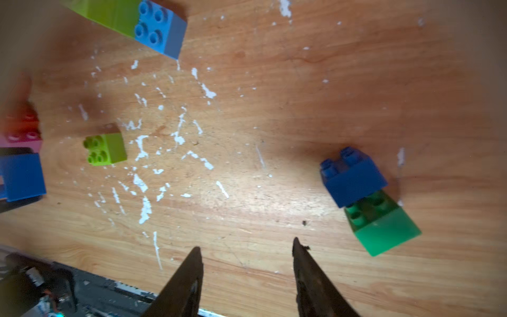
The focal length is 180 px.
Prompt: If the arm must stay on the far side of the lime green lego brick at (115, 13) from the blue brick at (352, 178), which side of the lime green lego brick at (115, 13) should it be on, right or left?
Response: Left

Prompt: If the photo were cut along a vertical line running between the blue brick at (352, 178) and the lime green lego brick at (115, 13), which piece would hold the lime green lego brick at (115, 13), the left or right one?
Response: Left

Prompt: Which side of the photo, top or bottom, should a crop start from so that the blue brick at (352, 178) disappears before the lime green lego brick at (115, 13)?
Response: Bottom

